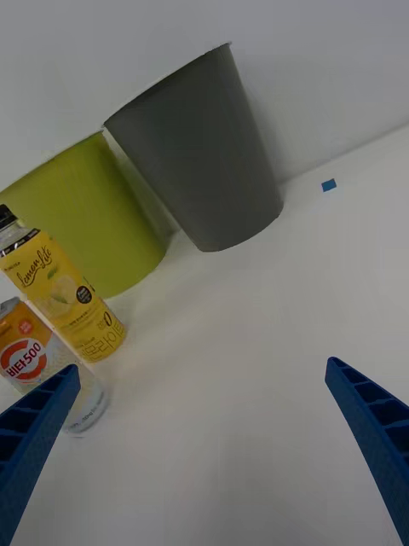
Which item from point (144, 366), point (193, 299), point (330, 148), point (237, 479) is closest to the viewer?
point (237, 479)

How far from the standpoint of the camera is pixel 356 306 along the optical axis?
0.27 metres

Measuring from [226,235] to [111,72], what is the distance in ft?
1.09

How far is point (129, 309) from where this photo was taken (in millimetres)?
496

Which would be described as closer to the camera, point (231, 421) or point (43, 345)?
point (231, 421)

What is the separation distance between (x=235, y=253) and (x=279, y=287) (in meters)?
0.13

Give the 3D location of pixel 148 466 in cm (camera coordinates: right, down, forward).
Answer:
(-4.0, 14.2, 24.4)

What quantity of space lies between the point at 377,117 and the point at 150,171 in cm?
37.7

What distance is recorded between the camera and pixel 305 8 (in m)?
0.47

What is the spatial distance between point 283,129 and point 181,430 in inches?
19.47

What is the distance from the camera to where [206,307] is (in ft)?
1.26

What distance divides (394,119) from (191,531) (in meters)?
0.61

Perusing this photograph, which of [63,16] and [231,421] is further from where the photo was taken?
[63,16]

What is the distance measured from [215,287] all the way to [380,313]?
0.20 meters

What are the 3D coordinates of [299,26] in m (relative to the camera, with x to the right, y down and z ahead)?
(0.140, -0.358, 0.480)

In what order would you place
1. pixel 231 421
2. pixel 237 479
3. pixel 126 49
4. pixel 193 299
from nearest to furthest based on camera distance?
pixel 237 479
pixel 231 421
pixel 193 299
pixel 126 49

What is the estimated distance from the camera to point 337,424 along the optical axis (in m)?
0.20

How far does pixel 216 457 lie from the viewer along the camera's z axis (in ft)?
0.73

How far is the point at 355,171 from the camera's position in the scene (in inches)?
18.87

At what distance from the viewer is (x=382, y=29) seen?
1.544 feet

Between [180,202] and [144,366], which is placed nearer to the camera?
[144,366]

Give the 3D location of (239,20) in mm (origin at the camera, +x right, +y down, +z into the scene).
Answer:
(52, -369, 483)

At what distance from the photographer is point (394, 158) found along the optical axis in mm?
452
